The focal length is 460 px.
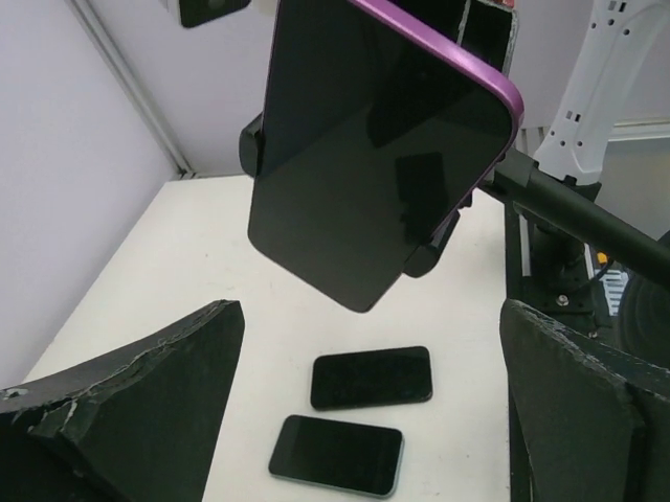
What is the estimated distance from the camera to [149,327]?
713mm

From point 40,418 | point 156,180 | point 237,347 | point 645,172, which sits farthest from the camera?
point 156,180

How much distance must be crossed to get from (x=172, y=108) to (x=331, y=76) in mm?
900

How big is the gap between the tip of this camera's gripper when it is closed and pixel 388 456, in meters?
0.39

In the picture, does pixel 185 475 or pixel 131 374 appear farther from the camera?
pixel 185 475

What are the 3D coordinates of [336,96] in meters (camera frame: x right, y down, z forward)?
(0.001, -0.043, 0.127)

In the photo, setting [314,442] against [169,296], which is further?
[169,296]

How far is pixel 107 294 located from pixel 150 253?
0.322 feet

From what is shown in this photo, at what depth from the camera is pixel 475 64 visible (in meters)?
0.10

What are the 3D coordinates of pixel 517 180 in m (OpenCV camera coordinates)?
(0.079, -0.031, 0.191)

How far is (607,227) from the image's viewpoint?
0.642 feet

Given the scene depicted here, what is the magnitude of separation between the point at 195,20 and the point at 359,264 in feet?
0.47

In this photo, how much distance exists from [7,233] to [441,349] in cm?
64.6

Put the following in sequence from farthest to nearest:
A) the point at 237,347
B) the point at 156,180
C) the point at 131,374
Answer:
the point at 156,180
the point at 237,347
the point at 131,374

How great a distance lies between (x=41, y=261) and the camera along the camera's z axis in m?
0.75

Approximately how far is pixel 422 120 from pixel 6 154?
30.33 inches

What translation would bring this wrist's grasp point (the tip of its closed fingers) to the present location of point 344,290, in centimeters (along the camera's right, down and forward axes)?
(-0.6, -0.2, 6.1)

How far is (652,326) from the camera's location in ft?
0.72

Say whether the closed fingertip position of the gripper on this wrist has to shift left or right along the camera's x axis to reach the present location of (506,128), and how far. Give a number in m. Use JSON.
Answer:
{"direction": "right", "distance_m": 0.031}

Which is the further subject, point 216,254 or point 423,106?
point 216,254

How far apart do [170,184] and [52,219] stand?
0.26m

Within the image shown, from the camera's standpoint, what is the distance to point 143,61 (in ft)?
2.83

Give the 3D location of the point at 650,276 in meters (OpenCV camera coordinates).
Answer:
(0.152, 0.012, 0.205)

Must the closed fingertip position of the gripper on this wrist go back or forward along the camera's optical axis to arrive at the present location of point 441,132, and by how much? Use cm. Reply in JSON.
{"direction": "back", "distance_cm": 3.0}

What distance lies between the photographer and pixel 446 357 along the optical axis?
1.790ft

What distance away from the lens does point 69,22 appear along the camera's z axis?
0.78 metres

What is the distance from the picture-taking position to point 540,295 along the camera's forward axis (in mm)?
566
